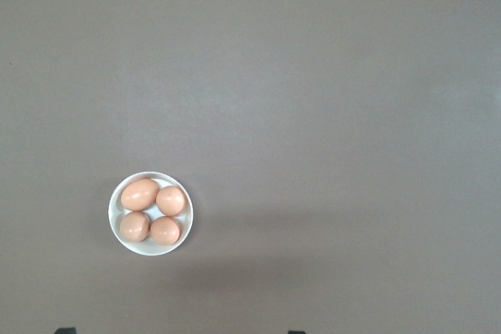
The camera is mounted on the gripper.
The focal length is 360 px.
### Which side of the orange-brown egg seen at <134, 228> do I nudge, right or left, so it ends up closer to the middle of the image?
Left

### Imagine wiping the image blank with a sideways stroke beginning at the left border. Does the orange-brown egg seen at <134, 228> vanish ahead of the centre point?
Yes

